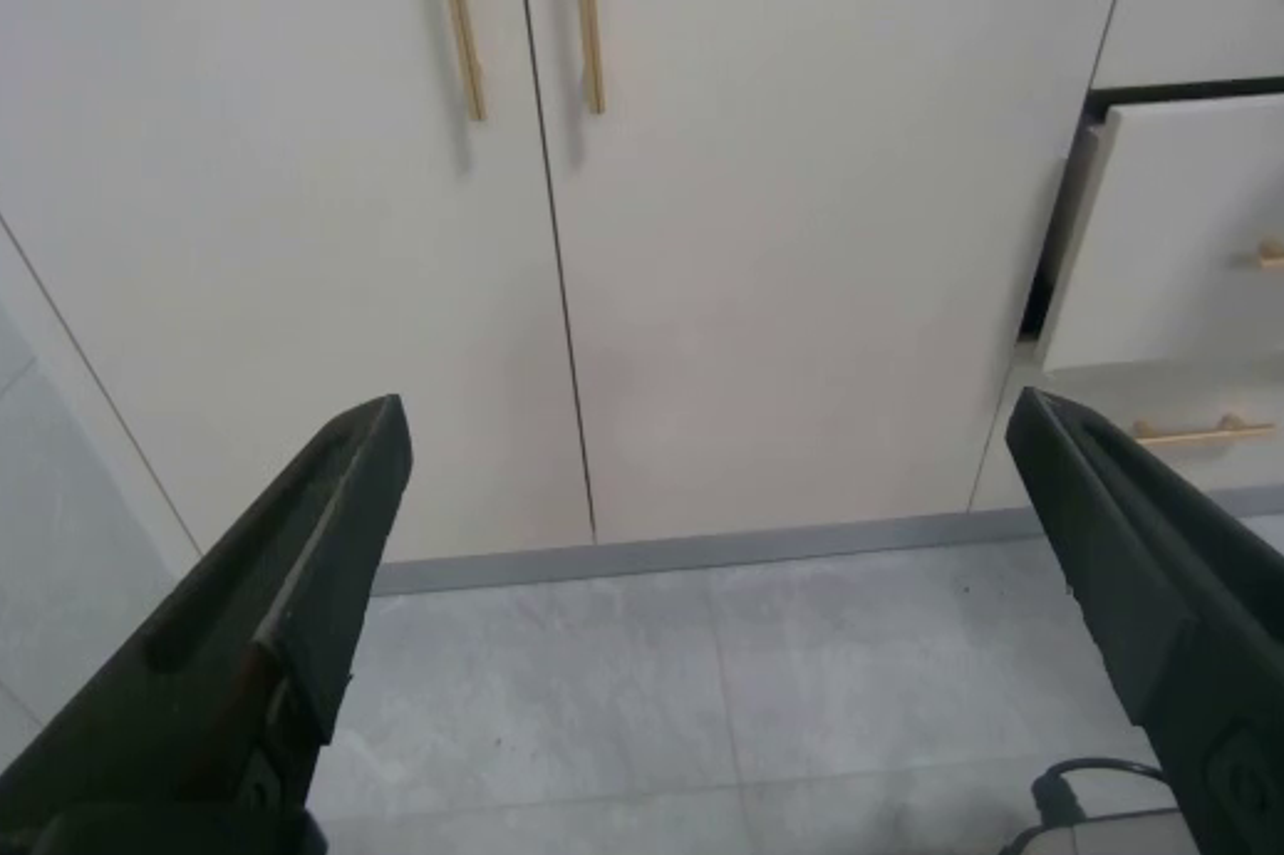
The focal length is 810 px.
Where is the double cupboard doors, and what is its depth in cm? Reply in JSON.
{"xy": [608, 249], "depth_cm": 65.2}
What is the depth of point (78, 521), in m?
0.685
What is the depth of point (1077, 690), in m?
0.833
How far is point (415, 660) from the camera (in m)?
0.891
